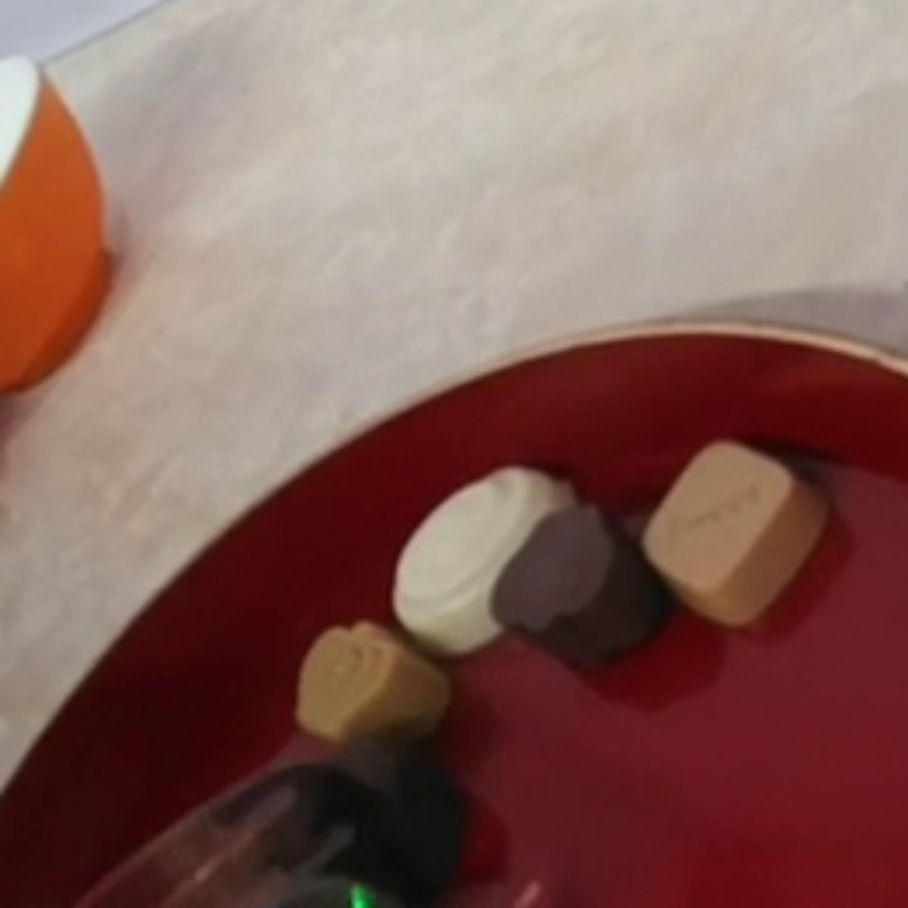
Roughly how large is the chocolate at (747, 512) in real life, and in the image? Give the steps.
True span: about 2.7 cm
Endpoints: (679, 601), (785, 464)
Apparent span = sqrt((785 - 679)^2 + (601 - 464)^2) = 173 px
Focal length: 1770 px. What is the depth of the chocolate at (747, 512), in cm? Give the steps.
Distance = focal length * true span / apparent span = 1770 * 2.7 / 173 = 27.6 cm
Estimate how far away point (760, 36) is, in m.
0.357
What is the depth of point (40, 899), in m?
0.360
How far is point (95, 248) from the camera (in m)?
0.495
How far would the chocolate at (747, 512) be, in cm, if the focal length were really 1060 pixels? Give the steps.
Distance = focal length * true span / apparent span = 1060 * 2.7 / 173 = 16.5 cm
